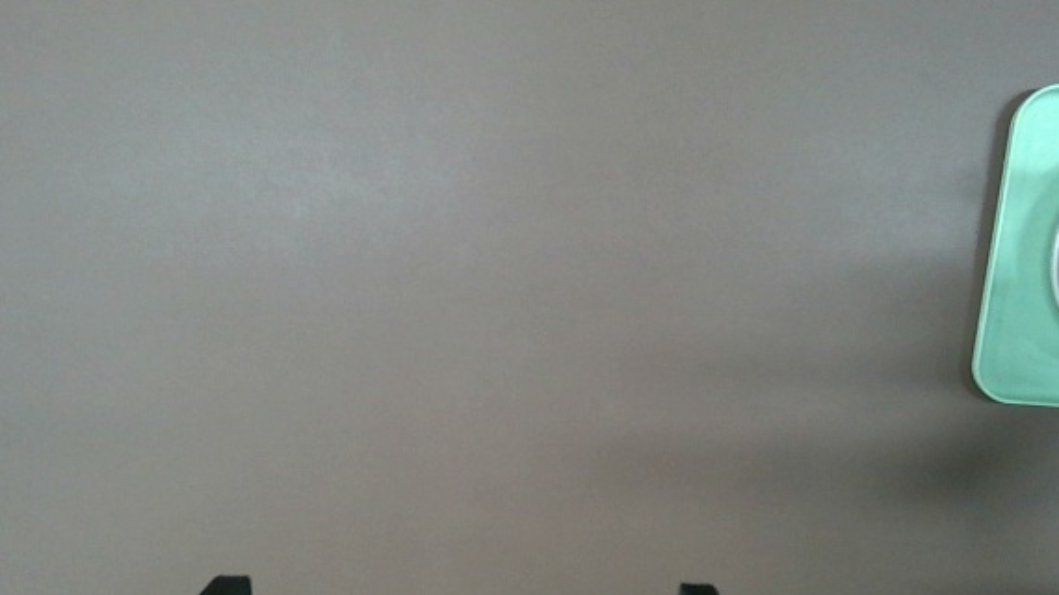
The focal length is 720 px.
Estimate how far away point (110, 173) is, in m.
0.621
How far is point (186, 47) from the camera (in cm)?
60.6
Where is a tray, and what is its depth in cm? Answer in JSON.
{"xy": [1017, 270], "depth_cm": 60.7}
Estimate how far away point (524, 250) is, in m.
0.620
